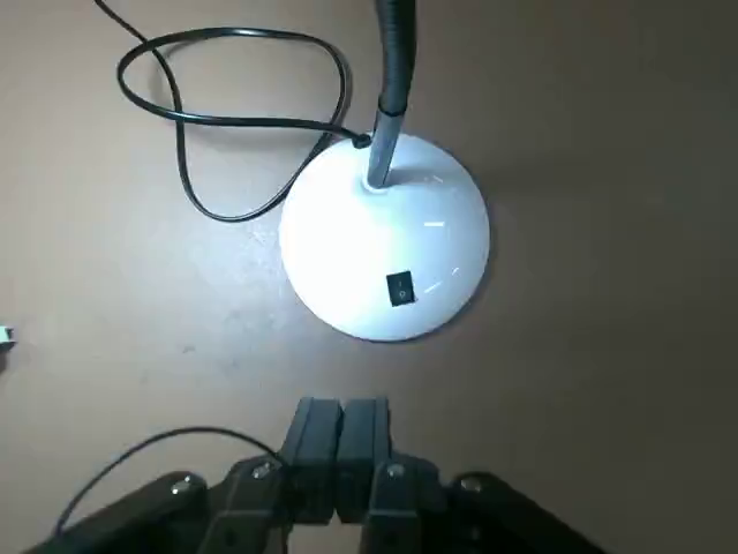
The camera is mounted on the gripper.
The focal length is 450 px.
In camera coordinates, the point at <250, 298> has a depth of 30.0 cm.
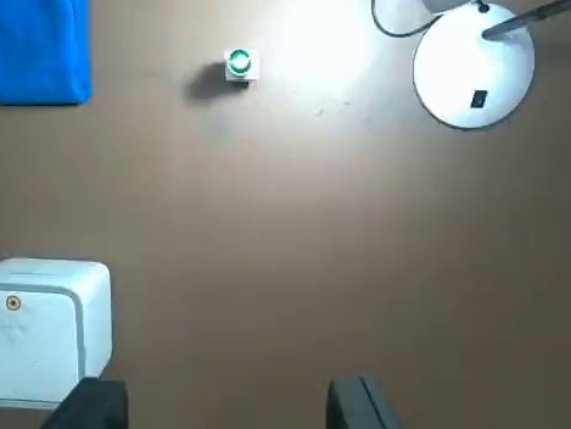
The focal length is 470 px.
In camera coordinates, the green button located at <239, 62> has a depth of 49.3 cm.
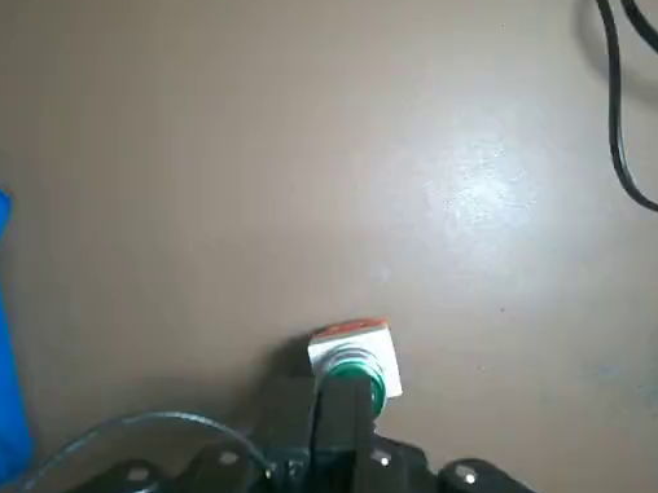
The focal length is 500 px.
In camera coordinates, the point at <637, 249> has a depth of 25.3 cm.
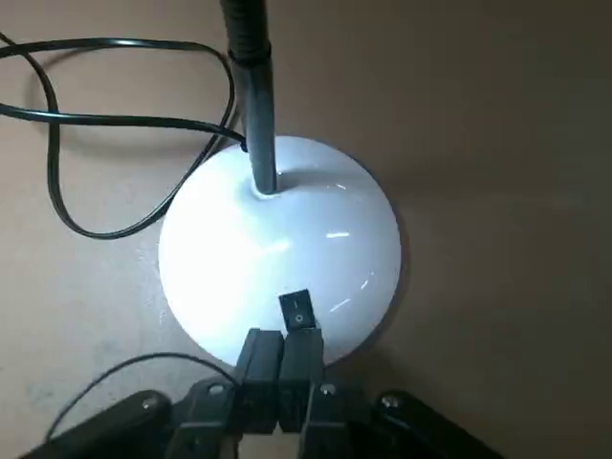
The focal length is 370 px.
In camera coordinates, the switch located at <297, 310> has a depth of 18.5 cm.
